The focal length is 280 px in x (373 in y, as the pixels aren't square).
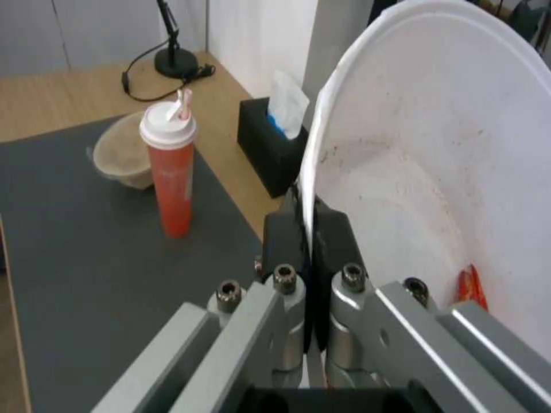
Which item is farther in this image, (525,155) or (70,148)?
(70,148)

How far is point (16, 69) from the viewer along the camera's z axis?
1.089 m

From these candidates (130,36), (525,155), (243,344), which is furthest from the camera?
(130,36)

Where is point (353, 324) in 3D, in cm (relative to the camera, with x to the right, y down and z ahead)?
(2.4, 2.8, 8.6)

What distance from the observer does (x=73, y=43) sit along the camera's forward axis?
3.824 ft

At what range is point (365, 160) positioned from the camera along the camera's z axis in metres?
0.198

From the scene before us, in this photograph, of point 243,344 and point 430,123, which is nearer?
point 243,344

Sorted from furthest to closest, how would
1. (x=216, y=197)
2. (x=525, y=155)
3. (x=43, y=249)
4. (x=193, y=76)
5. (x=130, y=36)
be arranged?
(x=130, y=36), (x=193, y=76), (x=216, y=197), (x=43, y=249), (x=525, y=155)

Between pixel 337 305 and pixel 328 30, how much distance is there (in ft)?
2.496

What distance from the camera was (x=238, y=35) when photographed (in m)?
0.956

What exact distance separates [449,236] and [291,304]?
0.178m

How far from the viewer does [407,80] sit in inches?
7.12

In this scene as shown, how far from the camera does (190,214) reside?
1.878 feet

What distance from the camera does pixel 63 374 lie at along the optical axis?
0.399 m

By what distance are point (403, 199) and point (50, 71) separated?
1473 millimetres

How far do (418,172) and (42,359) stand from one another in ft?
1.725

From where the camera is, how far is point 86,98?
78.8 cm

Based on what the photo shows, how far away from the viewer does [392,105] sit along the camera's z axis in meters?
0.189

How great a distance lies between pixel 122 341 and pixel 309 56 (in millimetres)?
649

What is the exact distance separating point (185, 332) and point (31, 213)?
0.651 meters

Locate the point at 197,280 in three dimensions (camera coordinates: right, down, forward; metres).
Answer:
(-0.147, 0.106, 0.524)

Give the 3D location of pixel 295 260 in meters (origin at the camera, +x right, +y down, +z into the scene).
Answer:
(0.007, 0.014, 0.099)

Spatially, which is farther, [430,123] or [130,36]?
[130,36]
